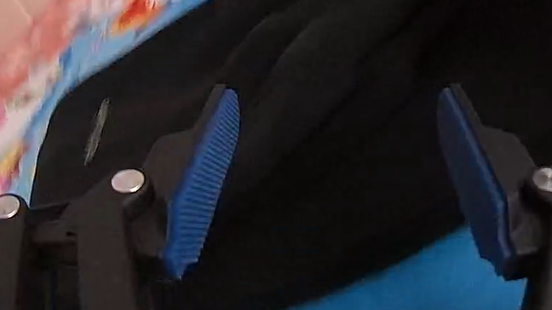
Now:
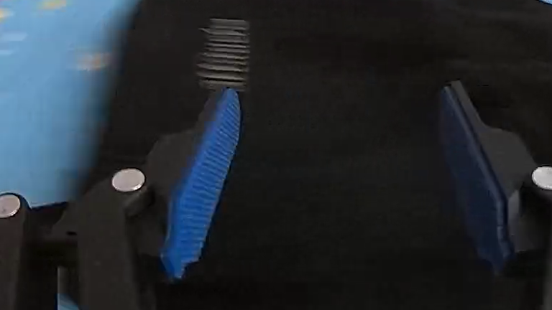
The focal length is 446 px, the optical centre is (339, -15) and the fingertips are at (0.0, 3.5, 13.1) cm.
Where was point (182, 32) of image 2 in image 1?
[88, 121]
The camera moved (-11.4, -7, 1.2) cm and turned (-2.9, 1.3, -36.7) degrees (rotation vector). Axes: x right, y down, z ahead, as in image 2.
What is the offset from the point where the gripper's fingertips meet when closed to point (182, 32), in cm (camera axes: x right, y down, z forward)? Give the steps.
In image 1: (88, 121)
Lens distortion: too large to triangulate
Depth by eye ≈ 26.5 cm
Right of the camera ≈ -9.8 cm
Down from the camera ≈ 2.9 cm
From the fingertips = (right, down, depth) - fingertips = (-9.8, 2.9, 26.5) - (0.0, 3.5, 13.1) = (-9.8, -0.6, 13.4) cm
Would the fingertips close on that exact spot? no
